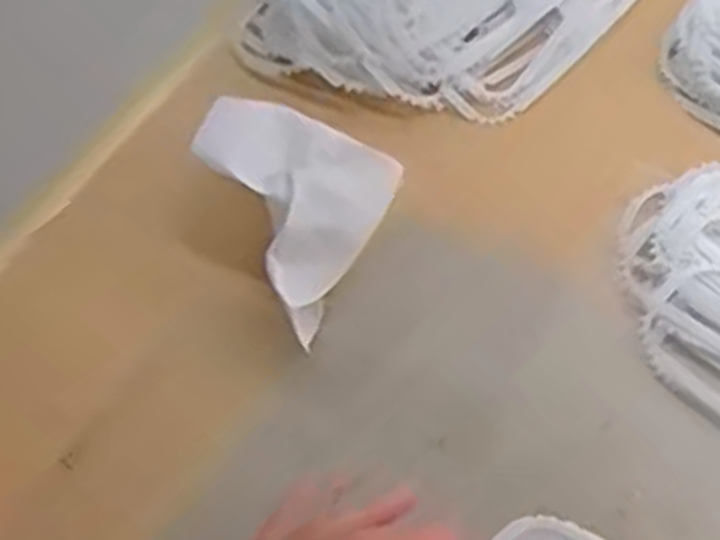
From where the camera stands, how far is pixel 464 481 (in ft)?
1.46

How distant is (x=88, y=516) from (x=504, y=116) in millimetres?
307

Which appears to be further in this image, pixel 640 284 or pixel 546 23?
pixel 546 23

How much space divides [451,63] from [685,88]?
138 mm

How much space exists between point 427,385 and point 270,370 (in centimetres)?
7.6

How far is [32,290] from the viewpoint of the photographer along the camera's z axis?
54.4 cm

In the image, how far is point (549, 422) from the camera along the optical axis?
46.5cm

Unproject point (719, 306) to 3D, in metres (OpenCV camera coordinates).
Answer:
(0.179, 0.018, 0.468)

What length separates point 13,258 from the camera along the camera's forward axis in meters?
0.56

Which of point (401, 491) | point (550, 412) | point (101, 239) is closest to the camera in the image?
point (401, 491)

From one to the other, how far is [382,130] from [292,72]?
0.231ft

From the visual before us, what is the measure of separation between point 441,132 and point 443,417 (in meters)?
0.18

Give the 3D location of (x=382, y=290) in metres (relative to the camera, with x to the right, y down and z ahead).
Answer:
(0.013, 0.011, 0.508)

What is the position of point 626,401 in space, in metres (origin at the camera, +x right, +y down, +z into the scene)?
(0.130, 0.064, 0.464)

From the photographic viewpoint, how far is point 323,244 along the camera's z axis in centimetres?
50.4

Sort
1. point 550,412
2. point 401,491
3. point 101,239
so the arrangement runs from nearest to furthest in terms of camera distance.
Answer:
point 401,491 → point 550,412 → point 101,239

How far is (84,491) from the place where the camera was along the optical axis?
483 millimetres

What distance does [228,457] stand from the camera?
1.547 ft

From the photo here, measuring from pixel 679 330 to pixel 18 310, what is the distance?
33.6cm

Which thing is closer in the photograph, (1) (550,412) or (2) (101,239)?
(1) (550,412)

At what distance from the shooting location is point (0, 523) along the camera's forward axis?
0.48 meters

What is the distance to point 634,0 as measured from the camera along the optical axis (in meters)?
0.60
